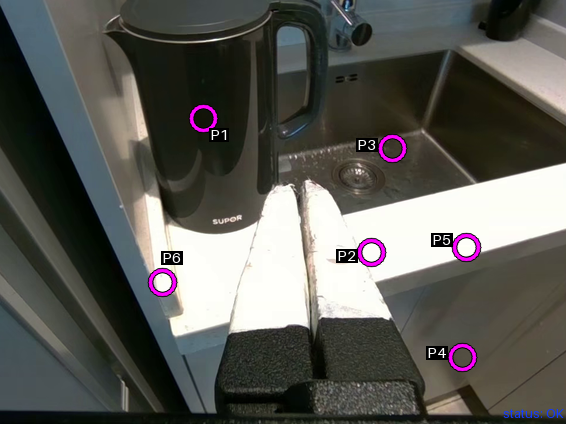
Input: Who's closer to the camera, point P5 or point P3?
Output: Point P5, I think.
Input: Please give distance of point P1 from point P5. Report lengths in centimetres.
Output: Just about 32.7 cm.
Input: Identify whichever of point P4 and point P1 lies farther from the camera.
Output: Point P4 is further.
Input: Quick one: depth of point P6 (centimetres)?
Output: I'd estimate 35.0 cm.
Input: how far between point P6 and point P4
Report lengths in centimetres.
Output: It's about 73.3 cm.
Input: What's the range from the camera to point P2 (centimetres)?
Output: Its depth is about 44.1 cm.
